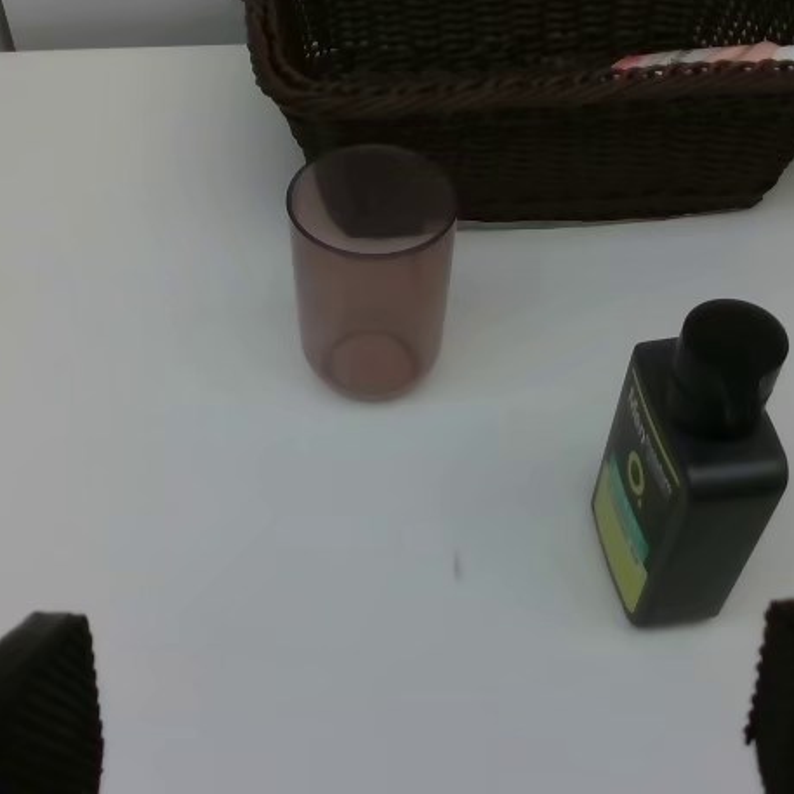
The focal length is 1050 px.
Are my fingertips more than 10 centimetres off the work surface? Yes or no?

yes

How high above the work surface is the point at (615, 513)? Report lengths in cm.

3 centimetres

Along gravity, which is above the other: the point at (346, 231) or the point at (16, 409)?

the point at (346, 231)

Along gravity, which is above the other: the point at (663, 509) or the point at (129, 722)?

the point at (663, 509)

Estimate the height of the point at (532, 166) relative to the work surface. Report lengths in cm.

5 centimetres

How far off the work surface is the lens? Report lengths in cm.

37 centimetres

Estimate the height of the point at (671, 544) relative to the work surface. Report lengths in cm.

7 centimetres

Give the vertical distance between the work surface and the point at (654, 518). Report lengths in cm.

6 centimetres

